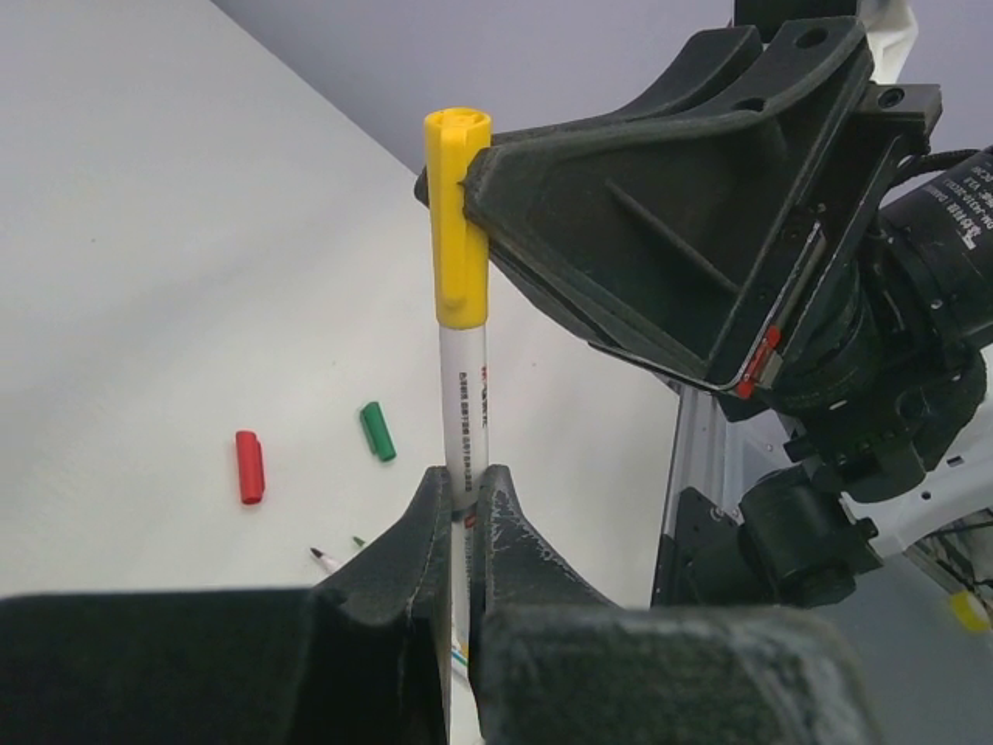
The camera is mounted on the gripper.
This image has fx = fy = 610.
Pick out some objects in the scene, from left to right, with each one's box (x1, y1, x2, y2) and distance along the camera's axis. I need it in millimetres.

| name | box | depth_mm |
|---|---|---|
| red marker cap | [236, 431, 265, 504] | 334 |
| green marker cap | [360, 402, 397, 463] | 401 |

